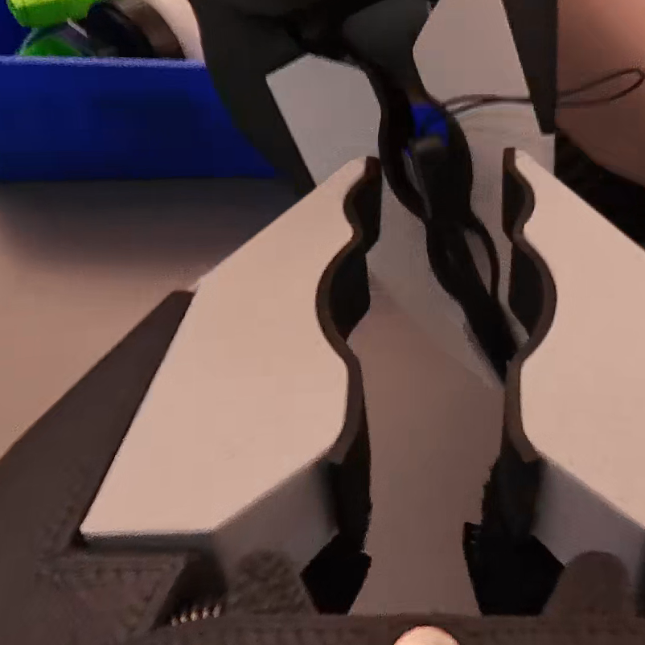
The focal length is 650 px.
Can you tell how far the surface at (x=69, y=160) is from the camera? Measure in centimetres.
About 40.2 cm

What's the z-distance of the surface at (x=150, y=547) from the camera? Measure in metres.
About 0.072 m

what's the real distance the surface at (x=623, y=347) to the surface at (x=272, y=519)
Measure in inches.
About 1.8 in

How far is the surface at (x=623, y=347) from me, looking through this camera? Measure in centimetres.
About 8.0 cm

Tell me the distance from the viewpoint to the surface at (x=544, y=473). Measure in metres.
About 0.070 m

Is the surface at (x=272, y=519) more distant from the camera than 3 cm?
Yes

